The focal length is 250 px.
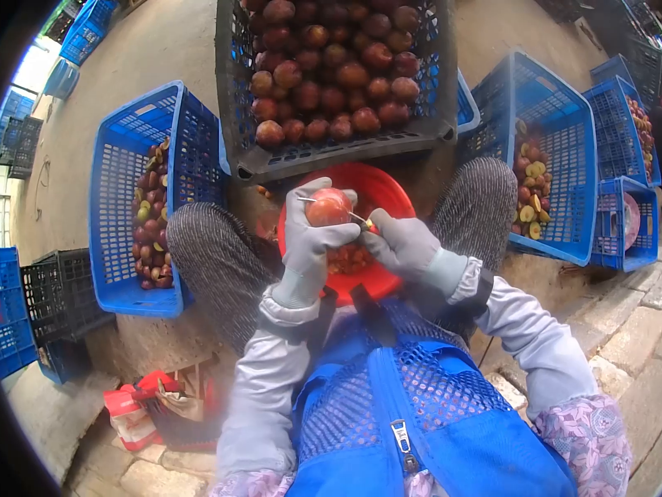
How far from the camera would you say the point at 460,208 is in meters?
0.327

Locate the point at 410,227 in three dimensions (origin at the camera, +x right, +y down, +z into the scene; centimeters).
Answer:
(9.2, -2.4, 28.2)

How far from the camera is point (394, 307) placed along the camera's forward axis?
1.176ft

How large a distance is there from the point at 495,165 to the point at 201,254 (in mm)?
425

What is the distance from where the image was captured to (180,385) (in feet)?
1.782

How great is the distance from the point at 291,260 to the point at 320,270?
0.033m

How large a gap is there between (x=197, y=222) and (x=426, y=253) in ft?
0.965

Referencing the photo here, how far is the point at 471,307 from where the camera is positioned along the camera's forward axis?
1.124 feet

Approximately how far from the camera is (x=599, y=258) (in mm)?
547

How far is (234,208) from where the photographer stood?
0.768m

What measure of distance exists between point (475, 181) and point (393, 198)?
0.215 metres

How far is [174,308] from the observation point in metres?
0.475

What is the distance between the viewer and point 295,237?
269 millimetres

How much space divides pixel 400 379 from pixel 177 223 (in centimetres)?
31.7

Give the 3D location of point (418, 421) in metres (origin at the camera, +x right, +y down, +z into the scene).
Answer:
(0.055, 0.119, 0.135)

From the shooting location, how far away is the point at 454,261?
287 mm

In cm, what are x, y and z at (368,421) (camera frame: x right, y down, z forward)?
(2.3, 12.5, 15.1)
